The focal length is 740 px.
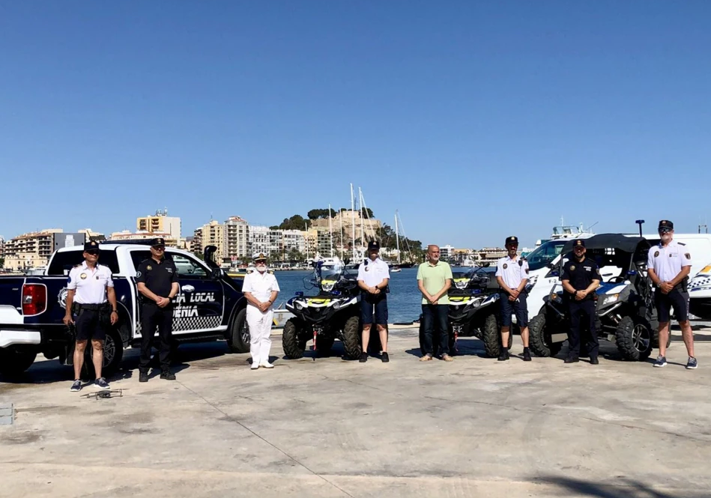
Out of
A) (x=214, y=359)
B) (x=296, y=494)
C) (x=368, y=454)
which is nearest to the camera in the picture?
(x=296, y=494)

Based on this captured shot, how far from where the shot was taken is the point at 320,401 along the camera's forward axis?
26.4 feet

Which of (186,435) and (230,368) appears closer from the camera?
(186,435)

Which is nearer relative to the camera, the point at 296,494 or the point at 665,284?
the point at 296,494

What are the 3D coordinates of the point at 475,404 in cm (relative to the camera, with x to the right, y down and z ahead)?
(123, 159, 760)

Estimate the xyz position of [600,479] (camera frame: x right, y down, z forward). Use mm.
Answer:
(1629, 1534, 4929)

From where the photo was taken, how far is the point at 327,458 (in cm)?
564

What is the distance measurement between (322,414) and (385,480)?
2.29 metres

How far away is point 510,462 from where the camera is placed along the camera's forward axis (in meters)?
5.41

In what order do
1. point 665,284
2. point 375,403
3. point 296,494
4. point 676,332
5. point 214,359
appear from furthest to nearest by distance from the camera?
point 676,332, point 214,359, point 665,284, point 375,403, point 296,494

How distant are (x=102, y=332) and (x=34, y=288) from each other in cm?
99

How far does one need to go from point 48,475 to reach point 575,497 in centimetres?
358

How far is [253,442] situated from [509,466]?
84.5 inches

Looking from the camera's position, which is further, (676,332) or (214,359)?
(676,332)

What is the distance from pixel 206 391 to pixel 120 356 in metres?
1.88

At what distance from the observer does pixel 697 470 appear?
16.6ft

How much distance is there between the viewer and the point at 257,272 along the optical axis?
1109 centimetres

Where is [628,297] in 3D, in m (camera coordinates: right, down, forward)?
(4.06, 0.73, 10.94)

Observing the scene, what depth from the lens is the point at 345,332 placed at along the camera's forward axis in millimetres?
11297

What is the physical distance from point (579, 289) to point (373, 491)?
640 centimetres

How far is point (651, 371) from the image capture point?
9.71m

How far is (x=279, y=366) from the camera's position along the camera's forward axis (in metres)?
11.1

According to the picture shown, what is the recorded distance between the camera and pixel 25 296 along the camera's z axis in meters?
9.14
